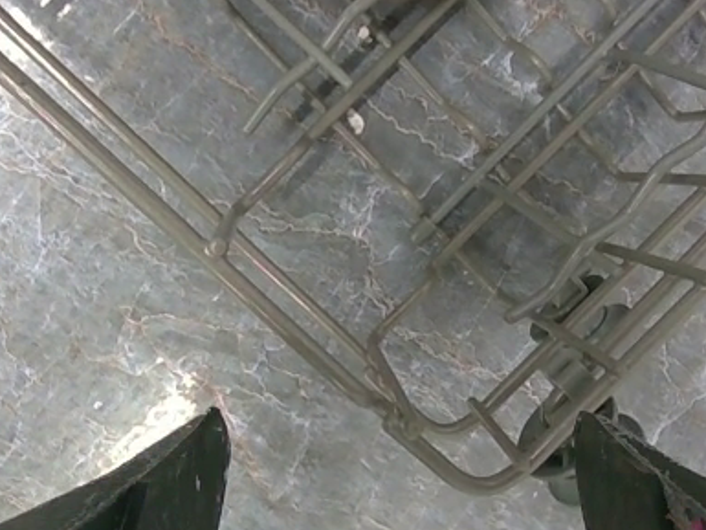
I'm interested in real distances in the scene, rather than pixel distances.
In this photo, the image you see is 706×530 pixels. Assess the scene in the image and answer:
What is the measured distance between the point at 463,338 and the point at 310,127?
90 millimetres

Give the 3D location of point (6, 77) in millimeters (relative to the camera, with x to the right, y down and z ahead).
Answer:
(-63, -34, 139)

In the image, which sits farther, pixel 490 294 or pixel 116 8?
pixel 490 294

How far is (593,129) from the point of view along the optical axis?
0.249 metres

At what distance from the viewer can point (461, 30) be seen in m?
0.238

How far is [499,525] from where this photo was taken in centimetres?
27.1

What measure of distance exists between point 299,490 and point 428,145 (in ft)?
0.427

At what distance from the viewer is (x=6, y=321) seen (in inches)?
9.25

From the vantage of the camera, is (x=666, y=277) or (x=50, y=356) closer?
(x=666, y=277)

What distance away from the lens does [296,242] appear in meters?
0.243

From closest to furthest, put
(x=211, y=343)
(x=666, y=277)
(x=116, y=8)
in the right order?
(x=666, y=277) < (x=116, y=8) < (x=211, y=343)

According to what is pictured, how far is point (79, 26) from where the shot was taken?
0.224 metres

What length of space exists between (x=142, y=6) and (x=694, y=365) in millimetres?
232

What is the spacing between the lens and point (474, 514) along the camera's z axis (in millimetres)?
268

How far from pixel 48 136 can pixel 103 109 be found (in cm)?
1.9

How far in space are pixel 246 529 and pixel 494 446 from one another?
3.80 inches

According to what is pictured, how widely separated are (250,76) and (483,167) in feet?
0.258

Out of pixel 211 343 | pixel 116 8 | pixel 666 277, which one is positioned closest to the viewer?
pixel 666 277

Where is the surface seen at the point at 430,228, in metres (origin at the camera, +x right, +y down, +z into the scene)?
(0.026, -0.012, 0.238)

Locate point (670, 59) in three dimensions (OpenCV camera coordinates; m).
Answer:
(0.110, -0.071, 0.248)

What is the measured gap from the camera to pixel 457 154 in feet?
0.802

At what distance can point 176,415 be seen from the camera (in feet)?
0.811
